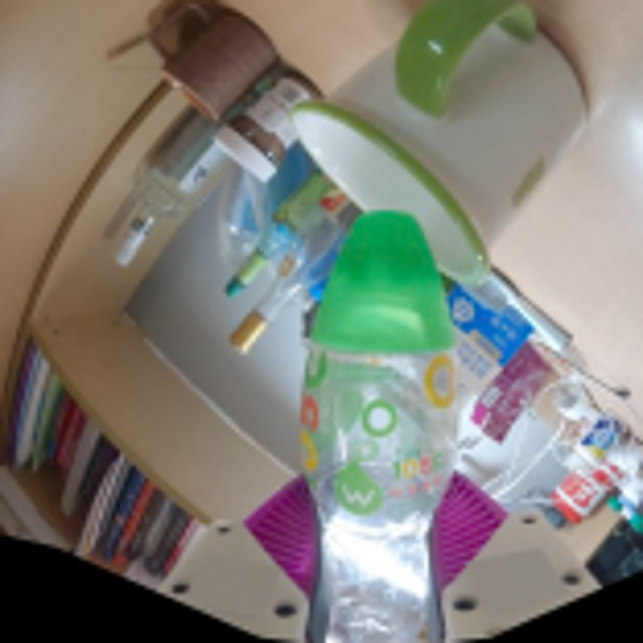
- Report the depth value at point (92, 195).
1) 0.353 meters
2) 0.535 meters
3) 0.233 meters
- 1) 0.353 meters
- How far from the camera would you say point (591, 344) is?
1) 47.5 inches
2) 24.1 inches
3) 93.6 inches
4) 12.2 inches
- 4) 12.2 inches
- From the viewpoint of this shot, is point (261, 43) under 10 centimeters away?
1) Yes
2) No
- 2) No
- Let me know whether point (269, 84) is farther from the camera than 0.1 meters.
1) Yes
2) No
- 1) Yes
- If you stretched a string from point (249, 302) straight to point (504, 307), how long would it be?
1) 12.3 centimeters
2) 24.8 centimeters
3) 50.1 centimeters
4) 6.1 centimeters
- 3) 50.1 centimeters
